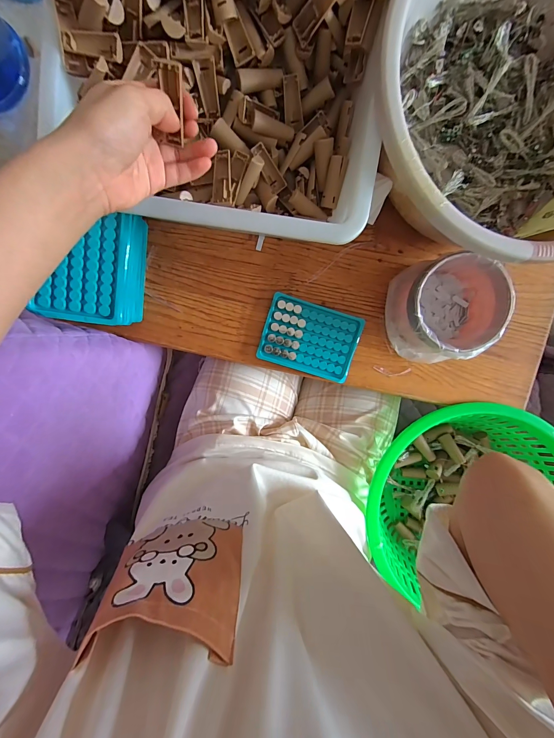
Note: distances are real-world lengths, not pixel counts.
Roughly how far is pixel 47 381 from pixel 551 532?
1.316ft

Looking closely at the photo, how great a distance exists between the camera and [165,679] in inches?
7.07

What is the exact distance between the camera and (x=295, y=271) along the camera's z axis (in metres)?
0.429

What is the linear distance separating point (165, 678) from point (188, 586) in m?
0.045

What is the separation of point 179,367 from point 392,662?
466 mm

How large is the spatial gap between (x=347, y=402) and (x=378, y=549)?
210 mm

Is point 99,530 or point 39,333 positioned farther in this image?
point 99,530

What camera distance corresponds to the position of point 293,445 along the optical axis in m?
0.461

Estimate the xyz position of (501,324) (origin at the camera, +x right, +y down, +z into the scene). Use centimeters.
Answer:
(26.8, -5.3, 37.2)

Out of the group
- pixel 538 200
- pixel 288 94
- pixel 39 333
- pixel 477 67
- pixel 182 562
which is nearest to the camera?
pixel 182 562

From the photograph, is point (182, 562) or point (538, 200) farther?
point (538, 200)

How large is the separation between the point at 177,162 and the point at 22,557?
12.51 inches

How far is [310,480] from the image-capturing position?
411 mm

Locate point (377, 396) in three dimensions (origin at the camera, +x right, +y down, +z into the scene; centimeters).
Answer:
(15.9, 4.3, 48.8)

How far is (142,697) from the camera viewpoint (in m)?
0.169

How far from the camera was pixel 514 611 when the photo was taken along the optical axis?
18.2cm

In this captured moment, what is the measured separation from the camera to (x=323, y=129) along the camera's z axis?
32.6 centimetres

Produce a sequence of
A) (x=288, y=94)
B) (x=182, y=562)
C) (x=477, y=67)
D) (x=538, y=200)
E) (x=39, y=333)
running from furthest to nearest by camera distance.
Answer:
(x=538, y=200) > (x=477, y=67) > (x=288, y=94) > (x=39, y=333) > (x=182, y=562)

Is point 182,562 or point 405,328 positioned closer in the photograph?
point 182,562

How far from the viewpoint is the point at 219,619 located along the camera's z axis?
19.8 cm

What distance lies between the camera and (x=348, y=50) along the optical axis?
29.9 cm

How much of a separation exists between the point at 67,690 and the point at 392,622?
0.707 feet

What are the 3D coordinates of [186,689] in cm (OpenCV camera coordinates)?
(-4.9, 17.5, 16.7)
